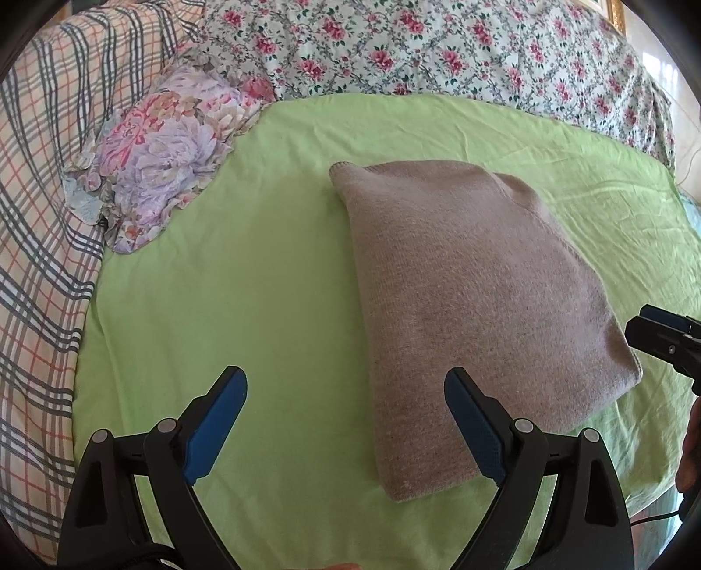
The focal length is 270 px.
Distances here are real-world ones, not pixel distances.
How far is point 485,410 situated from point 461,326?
0.07 metres

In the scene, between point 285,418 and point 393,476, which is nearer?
point 393,476

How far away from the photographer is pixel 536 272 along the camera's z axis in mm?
162

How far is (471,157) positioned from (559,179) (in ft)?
0.64

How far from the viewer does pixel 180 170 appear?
34.8 cm

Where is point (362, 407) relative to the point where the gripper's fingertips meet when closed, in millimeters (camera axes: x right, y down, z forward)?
(11, 43, 41)

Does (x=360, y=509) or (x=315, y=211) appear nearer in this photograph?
(x=360, y=509)

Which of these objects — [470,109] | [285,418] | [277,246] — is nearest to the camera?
[285,418]

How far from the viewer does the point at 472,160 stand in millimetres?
349

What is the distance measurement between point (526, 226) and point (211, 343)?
11.49 inches

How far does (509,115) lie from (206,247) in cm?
60.6

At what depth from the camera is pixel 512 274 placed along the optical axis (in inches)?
6.34

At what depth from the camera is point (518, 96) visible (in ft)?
1.23

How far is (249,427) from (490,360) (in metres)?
0.17

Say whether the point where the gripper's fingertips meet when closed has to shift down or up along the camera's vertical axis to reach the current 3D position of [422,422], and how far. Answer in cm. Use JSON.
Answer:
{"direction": "down", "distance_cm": 3.2}

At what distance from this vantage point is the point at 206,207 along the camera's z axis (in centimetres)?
33.2

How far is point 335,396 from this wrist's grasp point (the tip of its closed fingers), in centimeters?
6.2

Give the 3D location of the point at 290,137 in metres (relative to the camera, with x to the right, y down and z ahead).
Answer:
(-0.096, -0.265, 0.396)

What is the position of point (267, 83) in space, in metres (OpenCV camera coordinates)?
(-0.166, -0.446, 0.422)

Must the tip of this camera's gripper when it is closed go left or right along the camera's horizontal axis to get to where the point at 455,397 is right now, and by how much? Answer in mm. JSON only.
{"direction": "right", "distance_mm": 44}

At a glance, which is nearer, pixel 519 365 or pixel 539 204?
pixel 519 365

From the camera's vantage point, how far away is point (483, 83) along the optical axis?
38.0cm

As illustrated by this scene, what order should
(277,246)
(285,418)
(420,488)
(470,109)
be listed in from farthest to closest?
1. (470,109)
2. (277,246)
3. (285,418)
4. (420,488)

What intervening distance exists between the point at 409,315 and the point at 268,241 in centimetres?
18.8

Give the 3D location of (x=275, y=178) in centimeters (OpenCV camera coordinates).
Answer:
(-10.0, -16.3, 34.6)

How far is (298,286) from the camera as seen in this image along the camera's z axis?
0.789ft

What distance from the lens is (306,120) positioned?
414mm
